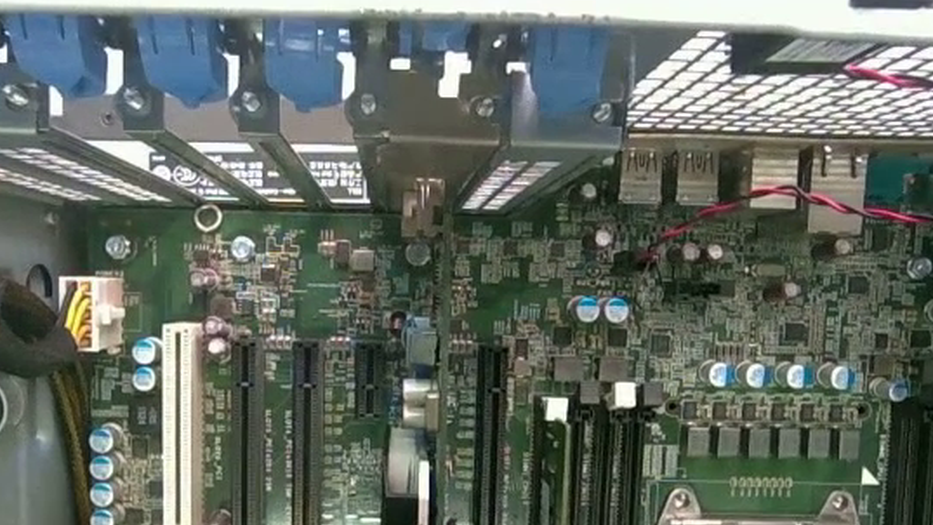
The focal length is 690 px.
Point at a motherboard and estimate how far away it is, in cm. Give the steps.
Position in the image: (662, 421)
Edges: (94, 416), (910, 449)
Apparent span = √((910 - 94)² + (449 - 416)²) = 817 px
True span ≈ 27.9 cm
Distance = focal length · true span / apparent span = 690 · 27.9 / 817 = 23.6 cm
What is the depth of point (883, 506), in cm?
23.6
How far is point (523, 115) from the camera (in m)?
0.12
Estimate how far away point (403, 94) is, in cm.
11.7
